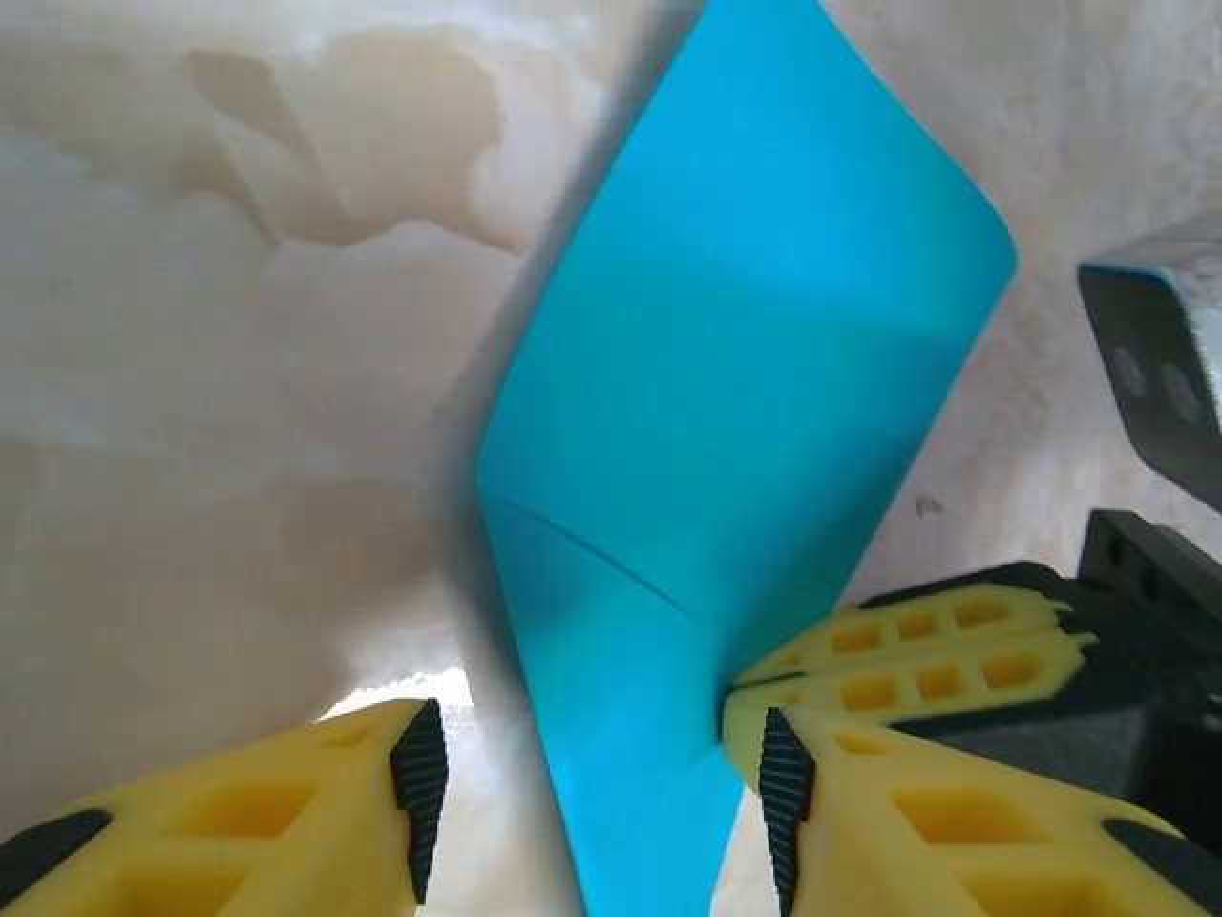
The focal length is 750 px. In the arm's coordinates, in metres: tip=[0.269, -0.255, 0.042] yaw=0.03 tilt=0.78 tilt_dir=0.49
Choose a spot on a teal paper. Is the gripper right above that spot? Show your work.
Teal paper: at (783, 276)
Going straight down, the gripper lands at: (480, 667)
Error right in the image ≈ 0.066 m
Error up in the image ≈ 0.063 m
Image right, in the arm's axes = (cos(yaw), sin(yaw)) = (cos(0.03), sin(0.03)) = (1.000, 0.030)
Image up, in the arm's axes = (-sin(yaw), cos(yaw)) = (-0.030, 1.000)
Move = error right × image right + error up × image up = 0.066 × (1.000, 0.030) + 0.063 × (-0.030, 1.000) = (0.064, 0.065) m
New position = tip + move = (0.269, -0.255) + (0.064, 0.065) = (0.333, -0.190) m
Distance to move = √(0.064² + 0.065²) = 0.091 m
Lined up (within 0.02 m)? 0.091 ≥ 0.02, so no
